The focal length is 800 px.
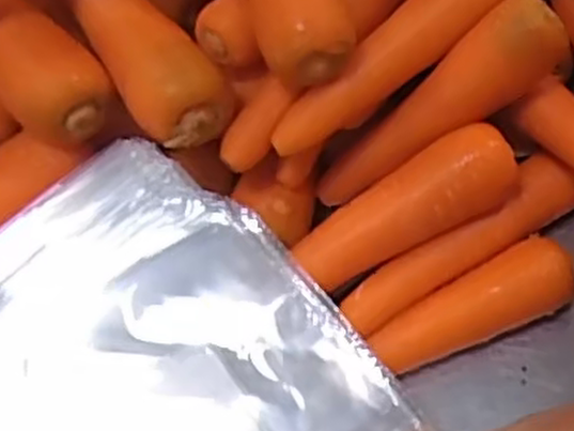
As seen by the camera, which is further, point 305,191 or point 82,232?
point 305,191

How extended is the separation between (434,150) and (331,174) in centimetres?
8.1

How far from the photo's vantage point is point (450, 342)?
1.375 ft

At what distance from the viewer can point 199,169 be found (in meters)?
0.457

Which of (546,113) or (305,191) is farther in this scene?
(305,191)

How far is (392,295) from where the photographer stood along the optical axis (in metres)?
0.427

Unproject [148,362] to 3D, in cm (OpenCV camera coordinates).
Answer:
(-6.2, 6.9, 40.3)

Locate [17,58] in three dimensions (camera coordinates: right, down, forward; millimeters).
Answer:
(-127, -78, 435)

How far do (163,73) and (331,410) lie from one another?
0.185 metres

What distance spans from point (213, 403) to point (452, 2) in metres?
0.240

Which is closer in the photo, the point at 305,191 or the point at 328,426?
the point at 328,426

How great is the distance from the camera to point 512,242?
0.436 meters

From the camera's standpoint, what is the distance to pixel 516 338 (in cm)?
43.3

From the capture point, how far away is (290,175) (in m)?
0.464

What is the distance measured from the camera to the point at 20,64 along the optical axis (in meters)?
0.435

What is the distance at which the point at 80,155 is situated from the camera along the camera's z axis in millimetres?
456

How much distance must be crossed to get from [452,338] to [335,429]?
0.271 feet

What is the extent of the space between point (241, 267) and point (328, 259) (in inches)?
1.80

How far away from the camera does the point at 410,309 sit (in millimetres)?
425

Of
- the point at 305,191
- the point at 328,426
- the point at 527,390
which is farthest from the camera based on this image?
the point at 305,191

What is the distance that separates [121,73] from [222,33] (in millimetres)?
54

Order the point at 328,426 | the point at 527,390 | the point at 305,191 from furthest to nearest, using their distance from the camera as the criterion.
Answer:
the point at 305,191, the point at 527,390, the point at 328,426

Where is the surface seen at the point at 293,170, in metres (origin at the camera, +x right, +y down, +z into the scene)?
(0.005, -0.025, 0.462)
